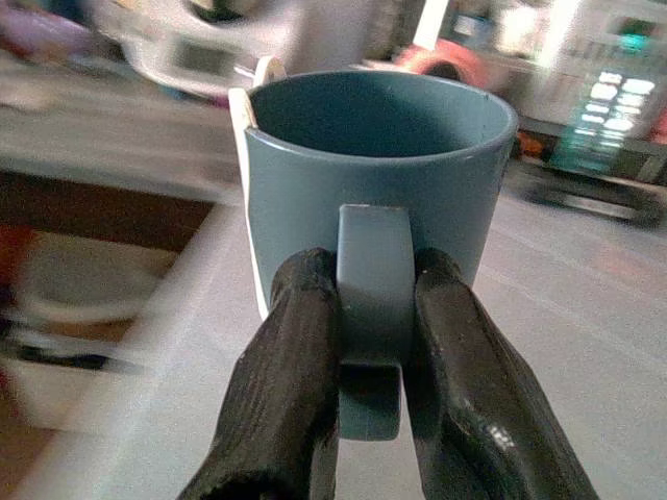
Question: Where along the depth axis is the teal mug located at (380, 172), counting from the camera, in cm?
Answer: Roughly 8.5 centimeters from the viewpoint.

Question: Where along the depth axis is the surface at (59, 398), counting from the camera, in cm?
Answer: Roughly 88.2 centimeters from the viewpoint.

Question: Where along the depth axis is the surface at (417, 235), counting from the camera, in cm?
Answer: Roughly 9.6 centimeters from the viewpoint.

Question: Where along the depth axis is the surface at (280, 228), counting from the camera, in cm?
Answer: Roughly 10.4 centimeters from the viewpoint.

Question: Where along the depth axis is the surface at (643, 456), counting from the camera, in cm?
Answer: Roughly 18.8 centimeters from the viewpoint.

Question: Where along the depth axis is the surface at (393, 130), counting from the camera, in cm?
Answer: Roughly 16.3 centimeters from the viewpoint.

